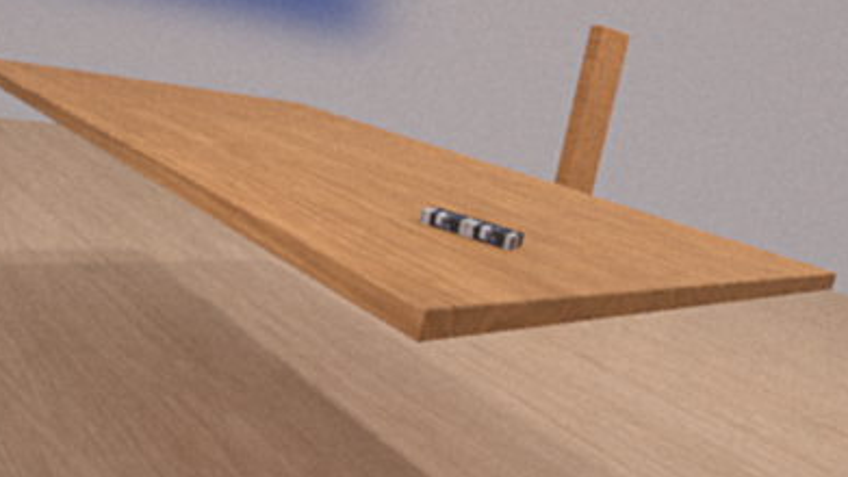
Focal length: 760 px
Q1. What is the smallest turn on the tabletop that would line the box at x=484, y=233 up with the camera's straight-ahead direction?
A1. 65°

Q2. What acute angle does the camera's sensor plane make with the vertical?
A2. 12°

